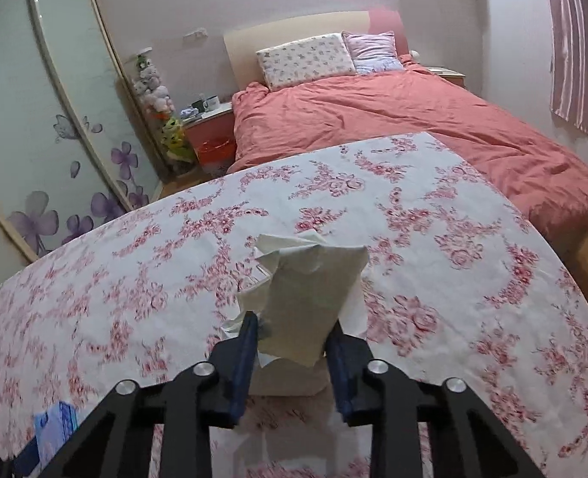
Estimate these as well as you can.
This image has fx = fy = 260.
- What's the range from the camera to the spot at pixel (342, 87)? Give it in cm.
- 146.3 cm
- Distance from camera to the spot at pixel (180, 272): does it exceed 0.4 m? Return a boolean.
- false
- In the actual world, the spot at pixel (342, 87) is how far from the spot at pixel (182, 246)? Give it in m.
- 1.618 m
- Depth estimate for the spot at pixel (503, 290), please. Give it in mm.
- 134 mm
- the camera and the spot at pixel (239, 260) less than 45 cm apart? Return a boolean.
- true
